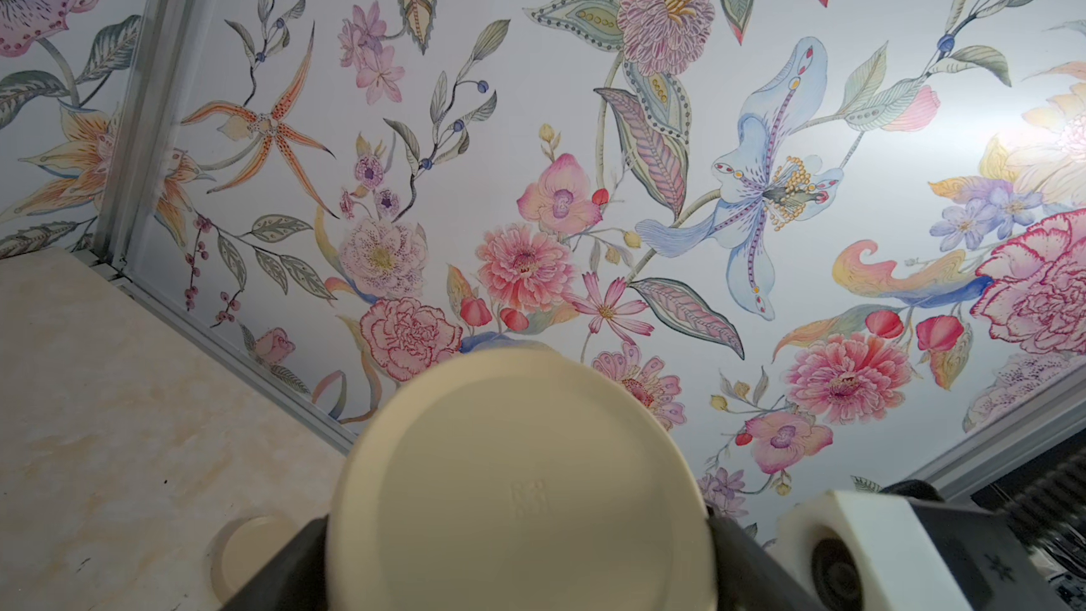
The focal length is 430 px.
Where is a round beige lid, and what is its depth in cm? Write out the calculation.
Position in the image: (523, 559)
Edges: (330, 520), (704, 520)
Span in pixels = 704 - 330 = 374 px
True span ~ 7.3 cm
Distance from the camera = focal length * true span / span in pixels = 430 * 7.3 / 374 = 8.4 cm
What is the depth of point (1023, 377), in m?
0.48
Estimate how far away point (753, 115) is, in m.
0.43
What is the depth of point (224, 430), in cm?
50.9
